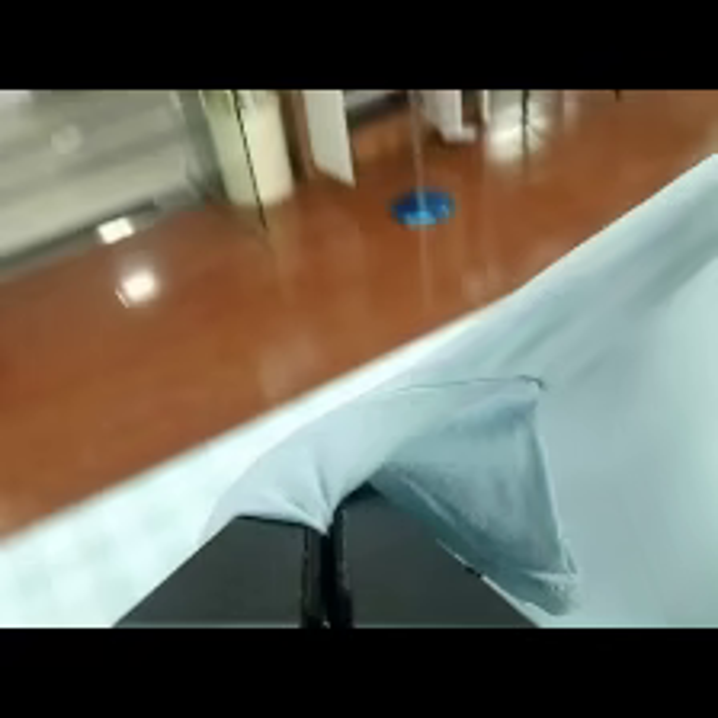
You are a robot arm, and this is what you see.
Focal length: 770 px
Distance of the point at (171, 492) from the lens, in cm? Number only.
94
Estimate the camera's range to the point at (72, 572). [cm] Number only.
87
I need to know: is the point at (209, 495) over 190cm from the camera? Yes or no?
no
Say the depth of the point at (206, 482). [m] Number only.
0.95
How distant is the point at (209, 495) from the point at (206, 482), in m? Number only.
0.02
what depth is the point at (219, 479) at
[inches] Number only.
37
